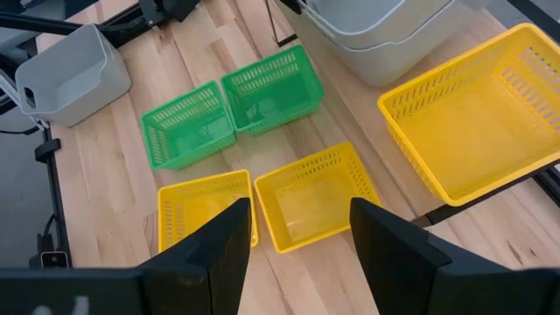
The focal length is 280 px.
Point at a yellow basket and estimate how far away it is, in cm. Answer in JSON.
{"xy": [471, 115], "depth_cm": 29.5}
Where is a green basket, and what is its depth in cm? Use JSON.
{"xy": [275, 92], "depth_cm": 52.6}
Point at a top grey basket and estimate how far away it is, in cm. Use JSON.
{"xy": [74, 78], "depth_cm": 63.7}
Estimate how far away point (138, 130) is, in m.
0.568
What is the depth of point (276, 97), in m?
0.523
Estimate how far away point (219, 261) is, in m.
0.063
